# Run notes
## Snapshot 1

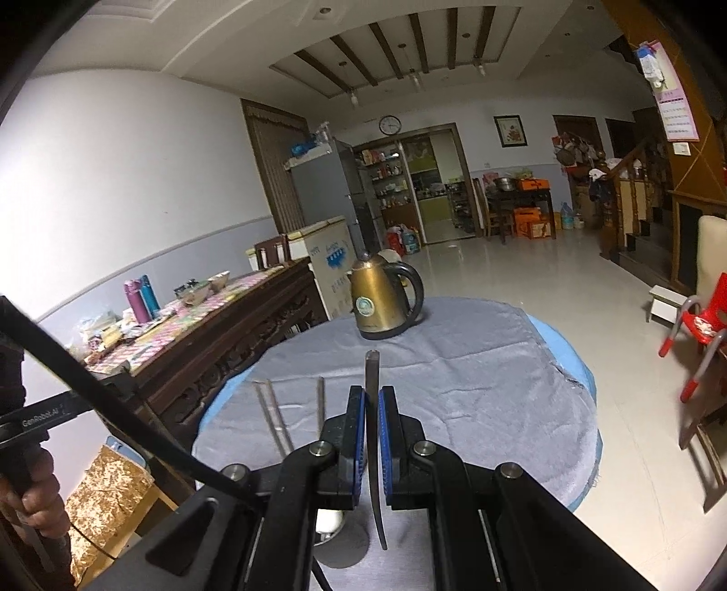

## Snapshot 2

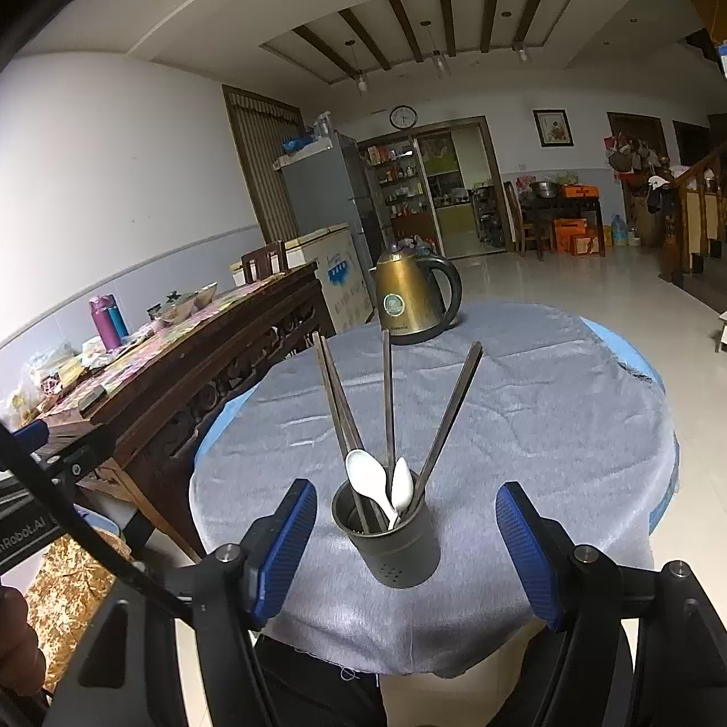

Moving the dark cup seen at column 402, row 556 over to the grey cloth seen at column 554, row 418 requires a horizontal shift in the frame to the right.
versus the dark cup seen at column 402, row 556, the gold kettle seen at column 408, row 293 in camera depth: farther
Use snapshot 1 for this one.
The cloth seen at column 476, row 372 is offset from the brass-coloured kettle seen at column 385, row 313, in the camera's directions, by 6.6 in to the right, 4.8 in down and 8.3 in back.
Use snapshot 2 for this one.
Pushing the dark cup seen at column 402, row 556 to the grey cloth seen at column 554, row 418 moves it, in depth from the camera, farther
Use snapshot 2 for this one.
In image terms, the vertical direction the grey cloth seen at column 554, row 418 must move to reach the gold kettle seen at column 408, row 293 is up.
